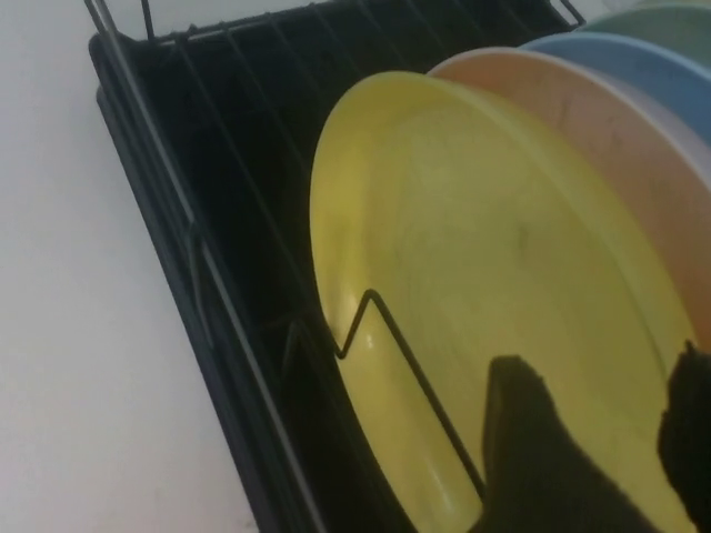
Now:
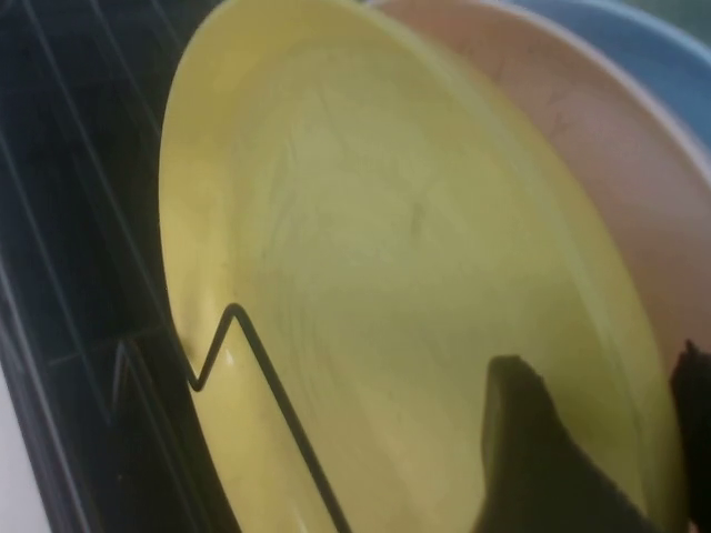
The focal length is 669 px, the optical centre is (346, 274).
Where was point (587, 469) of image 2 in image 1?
on the gripper
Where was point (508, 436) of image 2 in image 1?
on the gripper
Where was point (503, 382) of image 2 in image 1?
on the gripper
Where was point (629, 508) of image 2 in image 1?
on the gripper
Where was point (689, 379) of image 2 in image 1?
on the gripper
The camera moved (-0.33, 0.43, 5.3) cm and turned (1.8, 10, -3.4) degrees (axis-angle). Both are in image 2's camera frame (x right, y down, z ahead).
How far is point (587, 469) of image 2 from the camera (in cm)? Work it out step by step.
Same point in image 1: it moves with the camera, so can't triangulate
Depth by eye ≈ 7.7 cm
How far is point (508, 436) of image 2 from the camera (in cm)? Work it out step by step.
Same point in image 1: it moves with the camera, so can't triangulate
Depth by eye ≈ 8.6 cm
